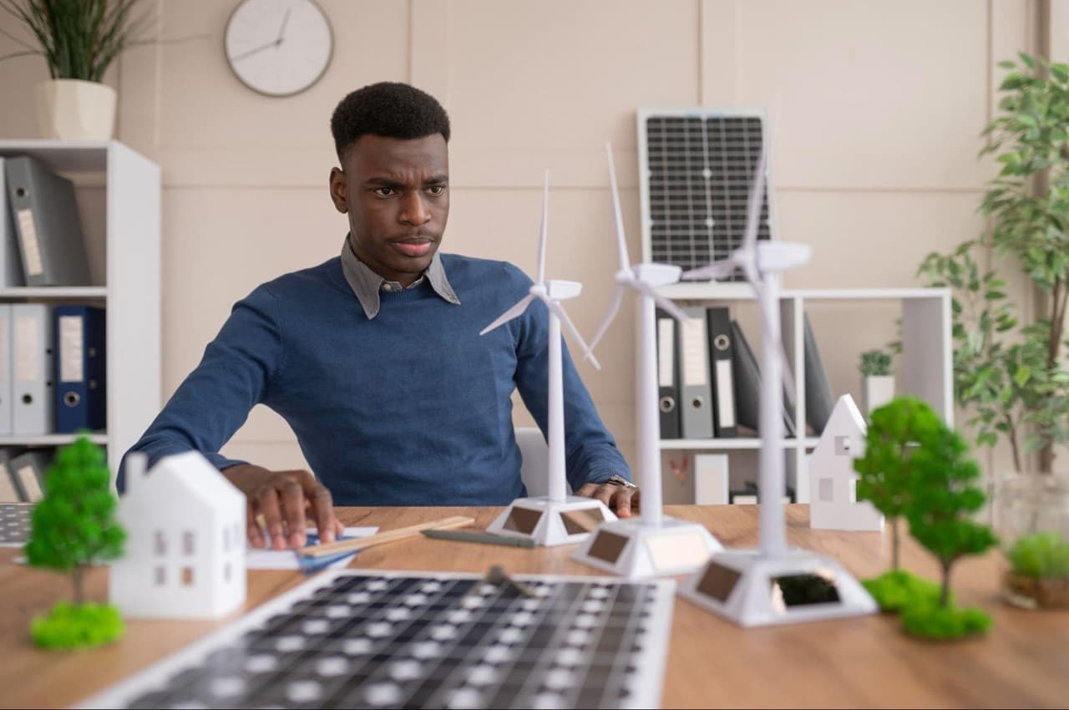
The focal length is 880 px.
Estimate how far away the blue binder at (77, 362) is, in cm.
263.9
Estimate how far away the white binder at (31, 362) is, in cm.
262.3
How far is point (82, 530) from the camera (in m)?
0.750
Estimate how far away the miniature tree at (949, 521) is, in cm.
75.4
